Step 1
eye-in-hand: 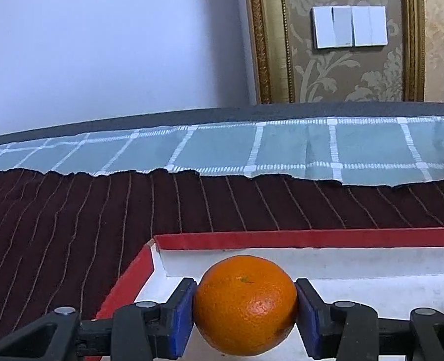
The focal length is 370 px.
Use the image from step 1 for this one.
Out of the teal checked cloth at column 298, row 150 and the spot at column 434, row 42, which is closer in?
the teal checked cloth at column 298, row 150
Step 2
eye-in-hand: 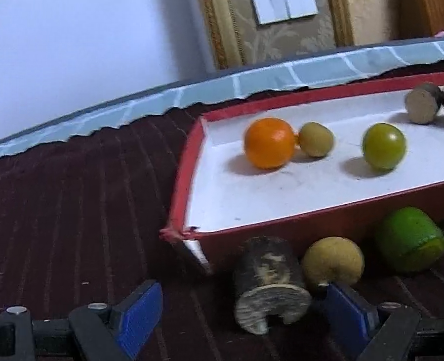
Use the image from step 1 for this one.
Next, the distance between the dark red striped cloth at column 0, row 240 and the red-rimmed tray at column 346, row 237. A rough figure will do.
31 centimeters
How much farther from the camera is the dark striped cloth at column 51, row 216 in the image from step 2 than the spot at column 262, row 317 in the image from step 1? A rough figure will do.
20 centimeters
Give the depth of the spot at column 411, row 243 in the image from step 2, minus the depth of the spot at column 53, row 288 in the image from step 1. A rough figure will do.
-9 centimeters
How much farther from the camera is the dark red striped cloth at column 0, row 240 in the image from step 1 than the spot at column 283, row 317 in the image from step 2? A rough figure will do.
15 centimeters
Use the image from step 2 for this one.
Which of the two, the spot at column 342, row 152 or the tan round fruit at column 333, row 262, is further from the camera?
the spot at column 342, row 152
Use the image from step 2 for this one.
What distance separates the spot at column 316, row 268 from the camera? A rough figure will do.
17 centimeters
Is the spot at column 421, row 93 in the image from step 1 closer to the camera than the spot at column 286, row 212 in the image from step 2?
no
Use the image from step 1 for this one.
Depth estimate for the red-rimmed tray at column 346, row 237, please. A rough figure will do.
21 centimeters
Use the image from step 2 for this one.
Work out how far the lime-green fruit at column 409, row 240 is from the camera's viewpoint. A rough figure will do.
16 centimeters
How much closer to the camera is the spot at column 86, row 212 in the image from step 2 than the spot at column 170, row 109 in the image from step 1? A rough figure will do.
55 centimeters
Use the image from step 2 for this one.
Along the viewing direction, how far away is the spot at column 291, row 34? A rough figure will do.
90 centimeters
